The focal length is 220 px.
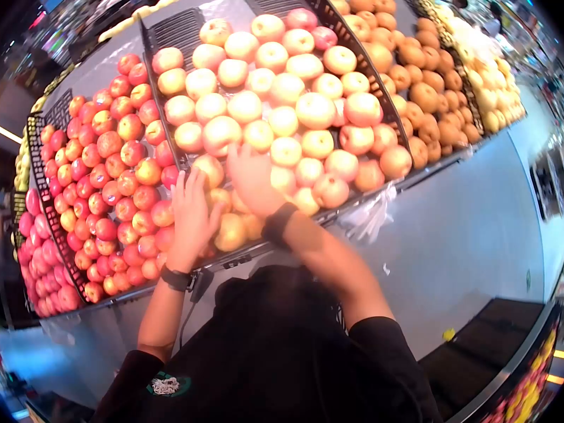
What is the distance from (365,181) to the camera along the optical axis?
50.9cm

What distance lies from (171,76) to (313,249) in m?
0.475

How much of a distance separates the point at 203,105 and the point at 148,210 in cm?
27.9

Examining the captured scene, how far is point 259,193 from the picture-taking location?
13.95 inches

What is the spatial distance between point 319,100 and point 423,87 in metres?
0.394

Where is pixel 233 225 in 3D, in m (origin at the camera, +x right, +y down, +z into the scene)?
(-0.102, 0.030, 0.452)

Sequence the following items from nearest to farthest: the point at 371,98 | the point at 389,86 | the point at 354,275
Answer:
the point at 354,275
the point at 371,98
the point at 389,86

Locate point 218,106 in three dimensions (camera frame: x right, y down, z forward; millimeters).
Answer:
(-143, -240, 437)

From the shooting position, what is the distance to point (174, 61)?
38.0cm

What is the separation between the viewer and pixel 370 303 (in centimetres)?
25.8

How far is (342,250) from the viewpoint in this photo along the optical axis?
1.042 ft

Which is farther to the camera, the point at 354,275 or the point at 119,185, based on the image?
the point at 119,185

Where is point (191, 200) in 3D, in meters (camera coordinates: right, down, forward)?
(-0.167, -0.021, 0.378)

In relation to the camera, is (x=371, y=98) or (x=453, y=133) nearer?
(x=371, y=98)

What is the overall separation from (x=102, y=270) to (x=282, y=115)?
66.6cm

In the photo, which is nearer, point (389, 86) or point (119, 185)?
point (119, 185)

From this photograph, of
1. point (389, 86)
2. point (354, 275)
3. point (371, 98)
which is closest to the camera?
point (354, 275)

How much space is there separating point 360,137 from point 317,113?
0.129 meters

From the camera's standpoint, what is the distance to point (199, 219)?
36.7 cm

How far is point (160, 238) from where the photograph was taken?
487 millimetres

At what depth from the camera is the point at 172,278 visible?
33.0cm

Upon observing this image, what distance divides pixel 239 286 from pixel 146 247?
0.923 ft

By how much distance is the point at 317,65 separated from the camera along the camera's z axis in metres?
0.429
